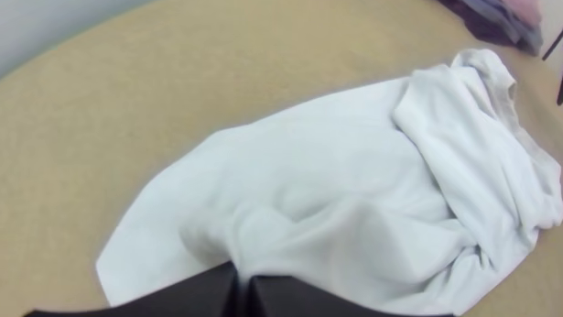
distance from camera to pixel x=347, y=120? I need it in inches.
Approx. 12.5 in

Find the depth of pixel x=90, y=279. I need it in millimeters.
Approx. 220 mm

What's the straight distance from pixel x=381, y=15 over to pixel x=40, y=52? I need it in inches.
Approx. 21.6 in

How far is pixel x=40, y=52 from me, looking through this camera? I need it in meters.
Approx. 0.365 m

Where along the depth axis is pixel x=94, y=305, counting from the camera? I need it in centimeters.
Approx. 21.0 cm

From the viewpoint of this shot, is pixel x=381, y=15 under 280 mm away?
No

